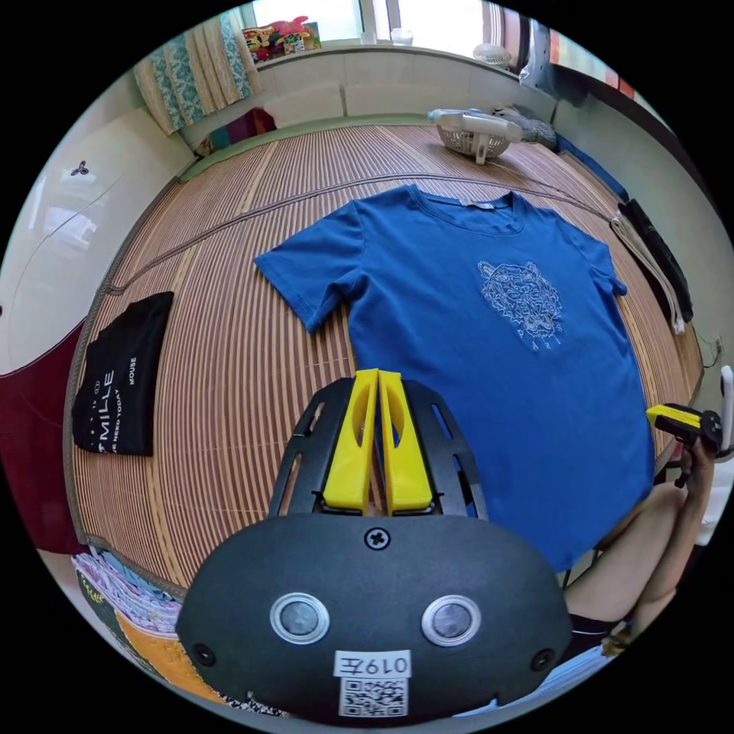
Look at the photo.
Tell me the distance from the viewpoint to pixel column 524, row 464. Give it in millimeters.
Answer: Roughly 307 millimeters.
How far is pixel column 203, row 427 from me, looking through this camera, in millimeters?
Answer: Around 347 millimeters.
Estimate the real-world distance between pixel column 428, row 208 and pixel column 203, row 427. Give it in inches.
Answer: Estimated: 29.0 inches.
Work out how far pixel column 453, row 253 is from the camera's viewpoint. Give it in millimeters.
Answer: It's 417 millimeters away.
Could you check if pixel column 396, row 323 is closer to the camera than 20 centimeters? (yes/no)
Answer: no
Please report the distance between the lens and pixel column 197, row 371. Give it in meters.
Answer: Somewhere near 0.384 meters.
